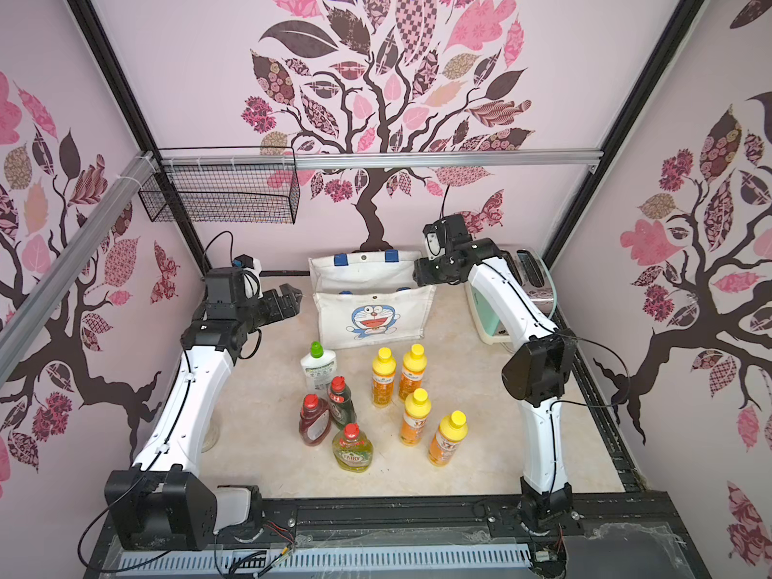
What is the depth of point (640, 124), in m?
0.862
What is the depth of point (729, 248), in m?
0.645
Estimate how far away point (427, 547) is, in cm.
72.8
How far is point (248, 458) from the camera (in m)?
0.851
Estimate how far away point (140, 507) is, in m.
0.430
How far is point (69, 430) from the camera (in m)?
0.667
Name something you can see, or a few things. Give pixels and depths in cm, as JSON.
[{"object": "black corner frame post", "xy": [84, 12], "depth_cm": 68.4}]
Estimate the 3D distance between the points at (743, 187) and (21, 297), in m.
1.253
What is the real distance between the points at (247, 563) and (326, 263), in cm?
70.8
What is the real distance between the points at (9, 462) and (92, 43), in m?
0.808
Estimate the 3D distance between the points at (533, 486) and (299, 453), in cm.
51.5
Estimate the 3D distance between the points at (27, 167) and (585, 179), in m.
1.289
